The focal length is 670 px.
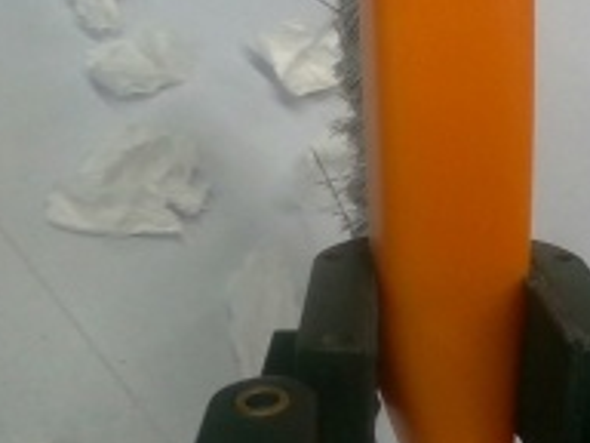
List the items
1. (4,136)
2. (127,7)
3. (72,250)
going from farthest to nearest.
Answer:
1. (127,7)
2. (4,136)
3. (72,250)

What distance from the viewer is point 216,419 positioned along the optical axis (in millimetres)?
69

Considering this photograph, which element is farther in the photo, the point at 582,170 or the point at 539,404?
the point at 582,170

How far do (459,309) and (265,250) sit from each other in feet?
0.49

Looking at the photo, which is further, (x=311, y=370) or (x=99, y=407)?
(x=99, y=407)

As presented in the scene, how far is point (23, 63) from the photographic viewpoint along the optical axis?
0.28m

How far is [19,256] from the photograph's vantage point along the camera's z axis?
0.24m

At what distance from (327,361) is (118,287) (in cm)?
16.7

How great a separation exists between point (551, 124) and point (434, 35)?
0.650 feet

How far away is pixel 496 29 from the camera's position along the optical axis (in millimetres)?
83

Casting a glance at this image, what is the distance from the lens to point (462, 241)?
8.8cm

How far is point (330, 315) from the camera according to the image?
84 mm

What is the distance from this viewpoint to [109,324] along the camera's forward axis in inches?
8.81

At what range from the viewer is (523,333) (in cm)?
9.0

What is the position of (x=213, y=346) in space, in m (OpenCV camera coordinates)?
(-0.025, 0.040, 0.219)

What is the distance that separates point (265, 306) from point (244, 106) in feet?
0.28

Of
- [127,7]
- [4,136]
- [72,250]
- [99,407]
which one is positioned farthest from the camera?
[127,7]

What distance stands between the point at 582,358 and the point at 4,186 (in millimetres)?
227

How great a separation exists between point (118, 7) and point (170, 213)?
10.8cm

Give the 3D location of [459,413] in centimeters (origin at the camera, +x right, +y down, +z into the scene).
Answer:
(2.3, 2.7, 9.0)

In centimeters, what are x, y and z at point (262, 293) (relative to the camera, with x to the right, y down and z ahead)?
(-1.0, 2.5, 22.7)

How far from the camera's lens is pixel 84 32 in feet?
0.95

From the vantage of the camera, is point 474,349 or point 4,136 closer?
point 474,349
